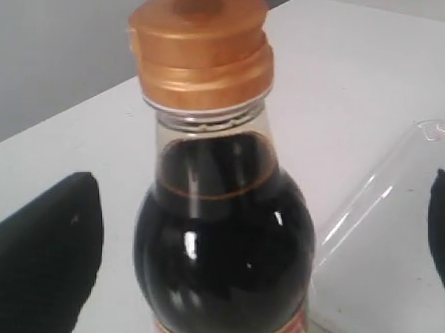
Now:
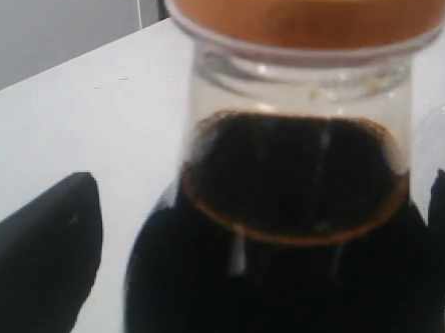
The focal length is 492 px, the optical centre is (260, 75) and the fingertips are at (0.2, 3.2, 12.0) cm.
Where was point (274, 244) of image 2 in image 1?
[211, 199]
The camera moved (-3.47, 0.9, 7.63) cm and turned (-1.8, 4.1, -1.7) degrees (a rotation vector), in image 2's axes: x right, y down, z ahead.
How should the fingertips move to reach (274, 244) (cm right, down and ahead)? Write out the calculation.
In image 1: (211, 199)
Lens distortion: small
With the camera's turn undone = (211, 199) rotated by (1.8, -4.1, 1.7) degrees = (172, 182)
Shift in x = 172 - 274 = -102 px
Pixels from centre = 172 - 260 = -88 px
Depth = (focal length * move right - pixels from centre * move ahead) / shift = (492 * (-3.47) - (-88) * 7.63) / (-102) = (-1707.24 - (-671.44)) / (-102) = -1035.8 / (-102) = 10.2 cm
Right of the camera = (x - centre x) * depth / focal length = (274 - 260) * 10.2 / 492 = 0.3 cm
Down from the camera = (y - centre y) * depth / focal length = (244 - 75) * 10.2 / 492 = 3.5 cm
Offset = (right, down, depth) - fingertips = (0.3, 3.5, 10.2) - (0.2, 3.2, 12.0) = (0.1, 0.3, -1.8) cm
Is that point where the fingertips would close? yes
